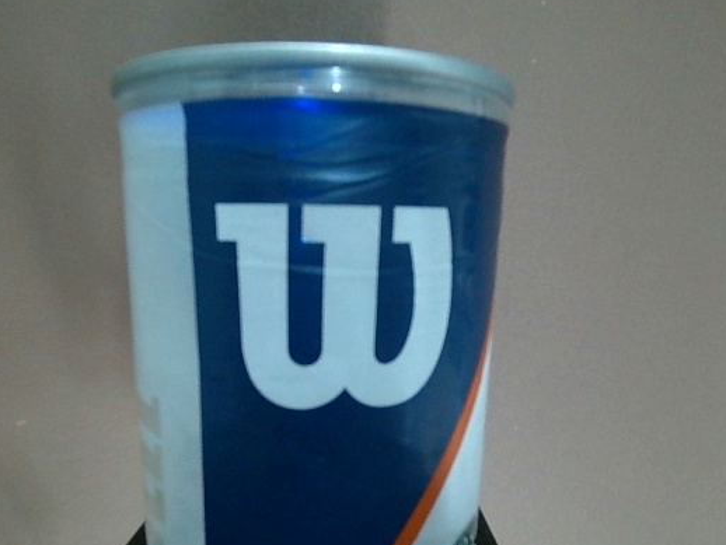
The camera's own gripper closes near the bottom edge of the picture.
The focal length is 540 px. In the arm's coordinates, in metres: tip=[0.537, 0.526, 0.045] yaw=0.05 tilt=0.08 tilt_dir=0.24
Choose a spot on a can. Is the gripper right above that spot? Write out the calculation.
Can: at (314, 185)
Going straight down, the gripper lands at: (315, 463)
Gap right in the image ≈ 0.000 m
Gap up in the image ≈ 0.088 m
Image right, in the arm's axes = (cos(yaw), sin(yaw)) = (cos(0.05), sin(0.05)) = (0.999, 0.050)
Image up, in the arm's axes = (-sin(yaw), cos(yaw)) = (-0.050, 0.999)
Move = gap right × image right + gap up × image up = 0.000 × (0.999, 0.050) + 0.088 × (-0.050, 0.999) = (-0.004, 0.088) m
New position = tip + move = (0.537, 0.526) + (-0.004, 0.088) = (0.533, 0.614) m
Distance to move = √((-0.004)² + 0.088²) = 0.088 m
Lined up (within 0.02 m)? 0.088 ≥ 0.02, so no
